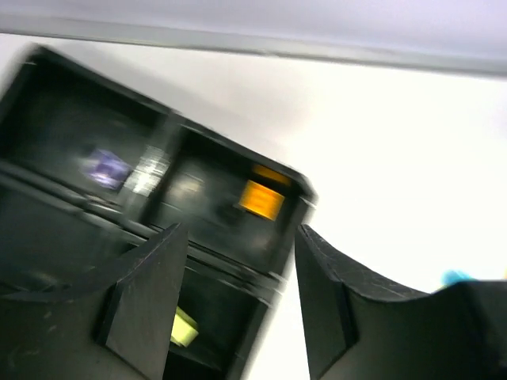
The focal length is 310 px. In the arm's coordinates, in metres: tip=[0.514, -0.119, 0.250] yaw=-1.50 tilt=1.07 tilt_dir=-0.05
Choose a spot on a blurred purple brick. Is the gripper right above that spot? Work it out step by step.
Blurred purple brick: pixel (105, 169)
Going straight down, the gripper lands at: (203, 240)
Gap right in the image ~ -0.113 m
Gap up in the image ~ 0.078 m
Image right, in the arm's axes = (cos(yaw), sin(yaw)) = (cos(-1.50), sin(-1.50)) = (0.071, -0.997)
Image up, in the arm's axes = (-sin(yaw), cos(yaw)) = (0.997, 0.071)
Move = gap right * image right + gap up * image up = -0.113 * (0.071, -0.997) + 0.078 * (0.997, 0.071) = (0.070, 0.118) m
New position = tip + move = (0.514, -0.119) + (0.070, 0.118) = (0.584, -0.001) m
Distance to move = sqrt(0.070**2 + 0.118**2) = 0.137 m
Lined up (within 0.02 m)? 0.137 >= 0.02, so no
